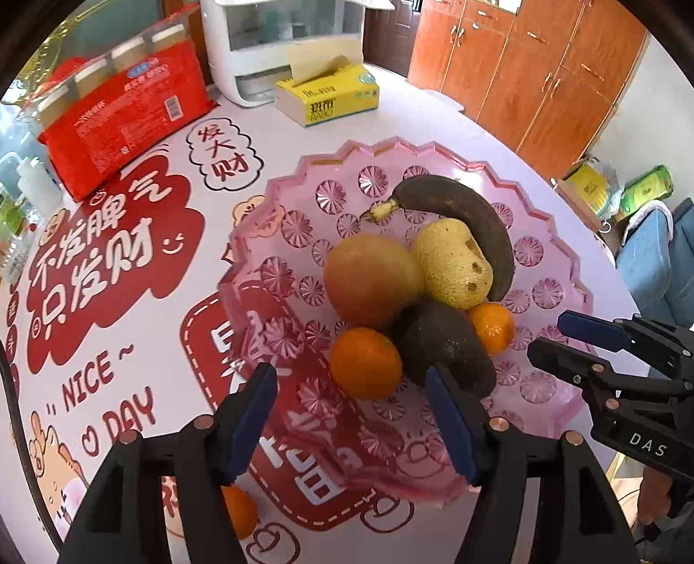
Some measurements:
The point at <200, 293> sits twenty-two centimetres from the camera.
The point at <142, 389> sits eighteen centimetres from the camera.
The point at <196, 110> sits thirty-five centimetres from the camera.
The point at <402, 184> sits twenty-three centimetres from the camera.
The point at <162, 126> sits thirty-two centimetres from the camera.
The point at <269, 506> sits fifteen centimetres from the camera.
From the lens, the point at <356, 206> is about twenty-three centimetres away.
